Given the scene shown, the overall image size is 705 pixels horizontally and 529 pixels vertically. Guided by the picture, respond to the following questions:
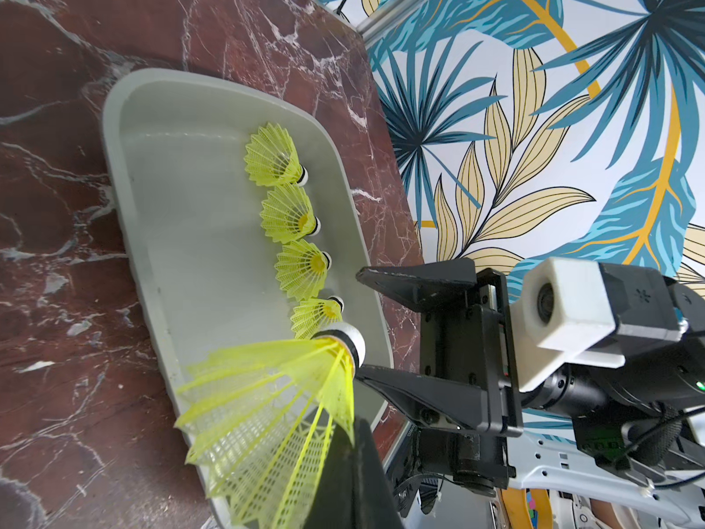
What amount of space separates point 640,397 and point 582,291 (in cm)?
13.7

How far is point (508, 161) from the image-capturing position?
2.030 ft

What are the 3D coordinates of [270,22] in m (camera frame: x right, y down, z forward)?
(-0.118, -0.325, 0.423)

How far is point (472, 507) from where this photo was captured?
2.118ft

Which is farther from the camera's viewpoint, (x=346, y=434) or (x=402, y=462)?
(x=402, y=462)

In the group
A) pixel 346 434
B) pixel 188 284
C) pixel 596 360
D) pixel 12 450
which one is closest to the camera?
pixel 346 434

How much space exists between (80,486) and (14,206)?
173 mm

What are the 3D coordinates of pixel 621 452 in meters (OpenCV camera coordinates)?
(0.200, 0.131, 0.222)

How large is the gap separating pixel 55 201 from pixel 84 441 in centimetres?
15.4

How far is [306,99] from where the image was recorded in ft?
1.503

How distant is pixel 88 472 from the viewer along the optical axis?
193 mm

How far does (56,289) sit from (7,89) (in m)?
0.129

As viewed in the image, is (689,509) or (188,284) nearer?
(188,284)

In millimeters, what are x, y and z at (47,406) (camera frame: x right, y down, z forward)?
(-191, 83, 184)

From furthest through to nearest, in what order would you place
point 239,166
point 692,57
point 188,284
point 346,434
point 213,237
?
1. point 692,57
2. point 239,166
3. point 213,237
4. point 188,284
5. point 346,434

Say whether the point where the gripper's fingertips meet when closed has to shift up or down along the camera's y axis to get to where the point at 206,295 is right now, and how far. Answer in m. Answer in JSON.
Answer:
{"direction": "up", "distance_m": 0.023}

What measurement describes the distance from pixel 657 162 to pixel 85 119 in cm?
77.3

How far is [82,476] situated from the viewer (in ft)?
0.624

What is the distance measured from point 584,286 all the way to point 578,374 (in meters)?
0.131

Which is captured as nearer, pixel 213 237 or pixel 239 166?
pixel 213 237

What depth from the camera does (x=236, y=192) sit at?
0.319 metres

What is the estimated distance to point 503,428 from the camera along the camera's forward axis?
17.3cm

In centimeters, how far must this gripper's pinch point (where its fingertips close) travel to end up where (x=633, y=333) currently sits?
11.7

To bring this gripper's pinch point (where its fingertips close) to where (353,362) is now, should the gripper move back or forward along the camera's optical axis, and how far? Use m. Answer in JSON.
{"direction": "forward", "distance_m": 0.043}

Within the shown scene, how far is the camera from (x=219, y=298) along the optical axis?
282mm

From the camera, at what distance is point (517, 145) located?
60.4 cm

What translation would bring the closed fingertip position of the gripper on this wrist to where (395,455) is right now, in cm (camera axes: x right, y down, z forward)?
(6.8, 22.7, 36.5)
